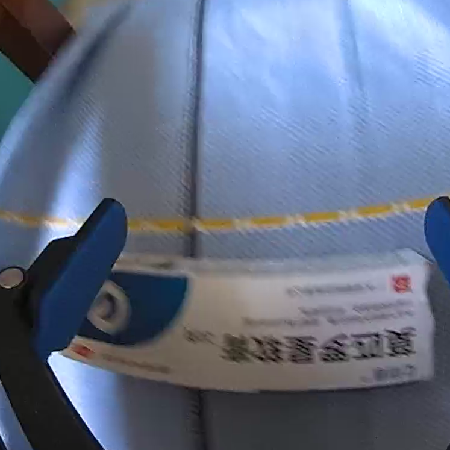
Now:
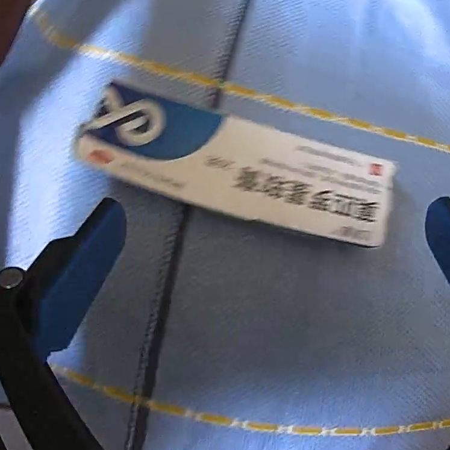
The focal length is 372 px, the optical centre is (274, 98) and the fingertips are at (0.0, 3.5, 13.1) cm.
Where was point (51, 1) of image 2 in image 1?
[1, 183]
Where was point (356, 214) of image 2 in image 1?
[386, 350]
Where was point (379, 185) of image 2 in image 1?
[410, 303]
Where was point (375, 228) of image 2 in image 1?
[418, 358]
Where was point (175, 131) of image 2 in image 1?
[141, 309]
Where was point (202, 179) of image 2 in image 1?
[188, 358]
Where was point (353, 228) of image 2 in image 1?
[387, 368]
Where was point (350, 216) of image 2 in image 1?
[380, 356]
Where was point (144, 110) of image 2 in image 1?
[106, 292]
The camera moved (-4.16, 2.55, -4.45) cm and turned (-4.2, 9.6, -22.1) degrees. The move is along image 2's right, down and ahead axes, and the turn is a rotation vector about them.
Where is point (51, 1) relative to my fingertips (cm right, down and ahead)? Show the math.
Match in image 1: (1, 183)
Lens distortion: too large to triangulate
Depth: about 16.2 cm
Right of the camera: about -11.5 cm
Down from the camera: about -5.0 cm
Offset = (right, down, depth) - fingertips = (-11.5, -5.0, 16.2) - (0.0, 3.5, 13.1) = (-11.5, -8.5, 3.1) cm
Between the fingers? no
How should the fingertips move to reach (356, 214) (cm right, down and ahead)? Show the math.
Match in image 1: (386, 350)
Lens distortion: large, but it mostly cancels out here
Without the rotation = (386, 350) rotated by (4.2, -9.6, 22.1) degrees = (228, 320)
Shift in x = 228 - 356 = -128 px
Pixels from centre = 228 - 274 = -46 px
Depth = (focal length * move right - pixels from centre * move ahead) / shift = (372 * (-4.16) - (-46) * (-4.45)) / (-128) = (-1547.52 - 204.7) / (-128) = -1752.22 / (-128) = 13.7 cm
Right of the camera: about 3.2 cm
Down from the camera: about 4.5 cm
Offset = (right, down, depth) - fingertips = (3.2, 4.5, 13.7) - (0.0, 3.5, 13.1) = (3.2, 1.0, 0.6) cm
Between the fingers? maybe
